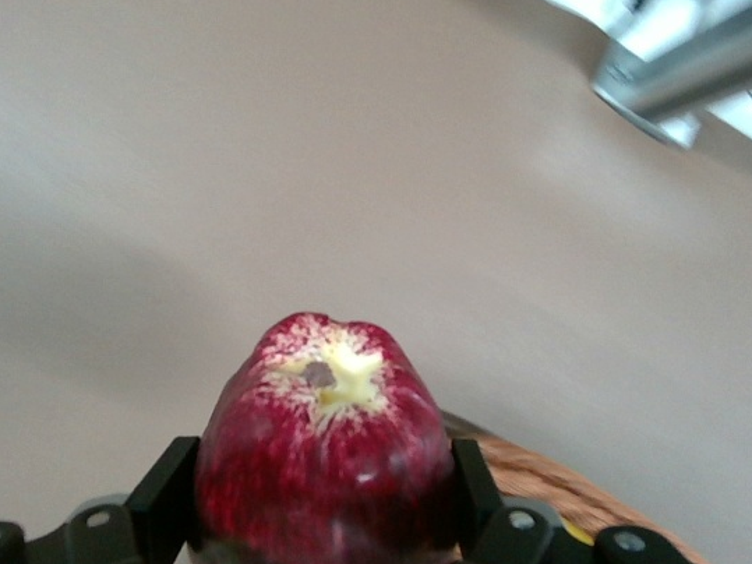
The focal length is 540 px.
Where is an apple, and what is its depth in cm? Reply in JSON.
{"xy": [324, 480], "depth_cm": 10.2}
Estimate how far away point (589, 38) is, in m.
0.377
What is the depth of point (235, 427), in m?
0.111
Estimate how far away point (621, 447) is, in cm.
37.9
